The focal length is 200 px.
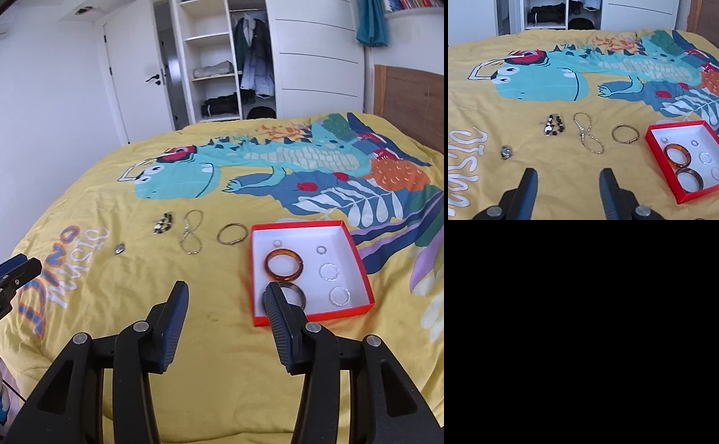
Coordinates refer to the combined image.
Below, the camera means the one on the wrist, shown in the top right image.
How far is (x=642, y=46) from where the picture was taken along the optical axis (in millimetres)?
1112

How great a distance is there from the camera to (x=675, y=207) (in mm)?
333

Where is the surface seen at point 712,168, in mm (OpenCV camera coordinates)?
(328, 142, 418)

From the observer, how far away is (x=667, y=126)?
49.6cm

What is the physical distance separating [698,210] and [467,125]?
588mm

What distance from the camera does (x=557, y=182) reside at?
371 millimetres

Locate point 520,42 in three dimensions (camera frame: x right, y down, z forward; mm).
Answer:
(-354, -390, 1065)

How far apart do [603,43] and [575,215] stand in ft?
3.27

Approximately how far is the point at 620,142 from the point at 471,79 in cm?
59.2

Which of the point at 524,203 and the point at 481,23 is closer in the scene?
the point at 524,203

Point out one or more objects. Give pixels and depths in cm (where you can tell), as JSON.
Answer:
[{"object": "amber bangle", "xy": [677, 153]}, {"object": "gold bangle", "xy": [624, 133]}, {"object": "beaded bracelet", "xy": [552, 125]}, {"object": "red box", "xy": [656, 153], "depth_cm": 43.5}, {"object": "dark bangle", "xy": [689, 179]}, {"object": "chain necklace", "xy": [588, 136]}]

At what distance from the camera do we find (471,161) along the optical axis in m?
0.38

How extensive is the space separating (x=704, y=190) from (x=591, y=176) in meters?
0.24

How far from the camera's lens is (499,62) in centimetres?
83.4

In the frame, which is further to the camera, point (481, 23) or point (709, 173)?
point (481, 23)

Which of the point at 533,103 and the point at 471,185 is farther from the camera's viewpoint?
the point at 533,103

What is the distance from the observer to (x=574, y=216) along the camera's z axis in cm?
31.1

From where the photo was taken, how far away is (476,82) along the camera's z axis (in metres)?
0.67
